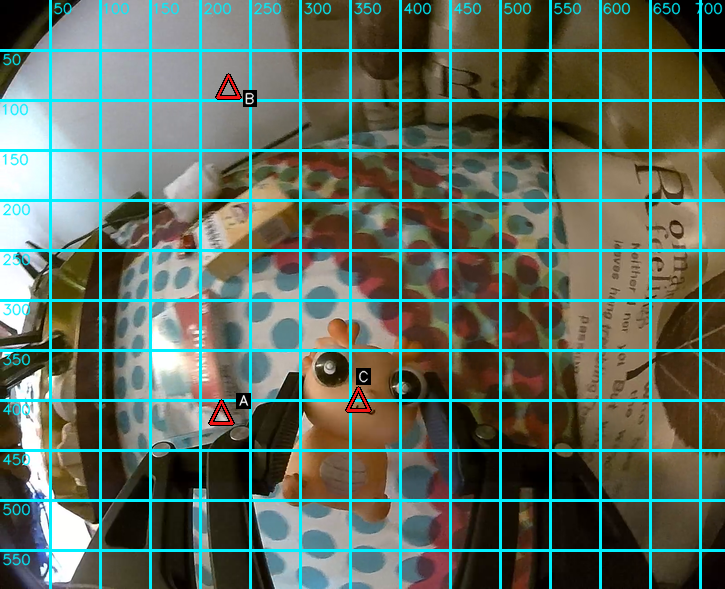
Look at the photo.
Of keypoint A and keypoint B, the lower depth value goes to keypoint A.
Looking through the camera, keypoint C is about ten centimetres away.
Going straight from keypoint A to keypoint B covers twenty-nine centimetres.
